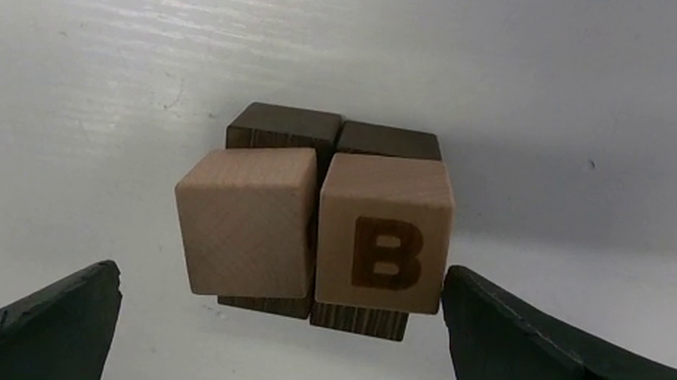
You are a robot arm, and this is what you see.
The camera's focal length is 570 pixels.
Input: If the hand keeps moving straight where it points, how far until the fingertips are level with the dark brown block at x=267, y=125? Answer in a sentence.
Output: The approach depth from the fingertips to the dark brown block at x=267, y=125 is about 3.8 centimeters.
Input: How big is the gap between the gripper tips and the plain light tan block at x=245, y=203? Answer in a sentence.
Output: The separation between the fingertips and the plain light tan block at x=245, y=203 measures 2.7 centimeters.
Input: What side-to-side motion aligns the claw with the dark brown block at x=267, y=125? Answer in a sentence.
Output: The side offset from the fingertips to the dark brown block at x=267, y=125 works out to 0.4 centimeters to the left.
